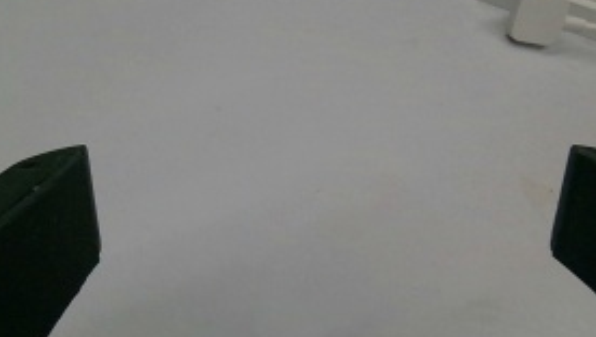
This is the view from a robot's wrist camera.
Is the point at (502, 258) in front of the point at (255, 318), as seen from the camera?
Nope
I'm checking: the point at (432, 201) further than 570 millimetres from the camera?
Nope
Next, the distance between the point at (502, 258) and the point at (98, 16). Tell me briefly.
Somewhere around 294 millimetres.
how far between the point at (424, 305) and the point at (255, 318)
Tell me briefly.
They're about 78 millimetres apart.
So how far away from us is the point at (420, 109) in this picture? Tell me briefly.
301 millimetres, roughly.
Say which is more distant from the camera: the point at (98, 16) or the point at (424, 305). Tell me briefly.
The point at (98, 16), by depth.
